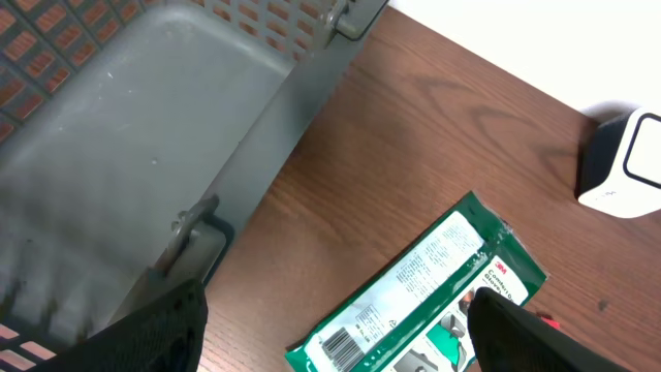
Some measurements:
- I need to point straight at the green packet. How much left/right, how much up/down? Measure in inches.
- Correction is 3 in right and 9 in down.
- Does the TCP fall short of the grey plastic basket located at (163, 98) after 9 in along its heading? (yes/no)
- yes
- Does the end effector need a leftward or rightward shift to align with the grey plastic basket located at (163, 98)?
- Left!
- Give the along-axis distance from the fingertip plane to the green packet. Measure in inches.
- Something like 7 in.
